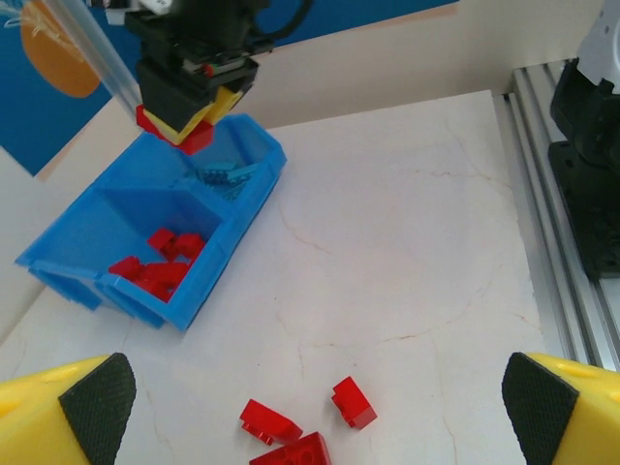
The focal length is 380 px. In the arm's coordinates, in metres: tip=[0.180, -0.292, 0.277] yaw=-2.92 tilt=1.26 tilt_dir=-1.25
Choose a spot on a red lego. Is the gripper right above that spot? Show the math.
Red lego: at (358, 414)
Going straight down, the gripper lands: below the picture
Error right in the picture ≈ -0.040 m
Error up in the picture ≈ 0.075 m
Picture right, in the arm's axes = (cos(yaw), sin(yaw)) = (cos(-2.92), sin(-2.92)) = (-0.976, -0.220)
Picture up, in the arm's axes = (-sin(yaw), cos(yaw)) = (0.220, -0.976)
Move = error right × picture right + error up × picture up = -0.040 × (-0.976, -0.220) + 0.075 × (0.220, -0.976) = (0.056, -0.064) m
New position = tip + move = (0.180, -0.292) + (0.056, -0.064) = (0.236, -0.356) m
Length of the move = √(0.056² + (-0.064)²) = 0.085 m
Lined up (within 0.02 m)? 0.085 ≥ 0.02, so no
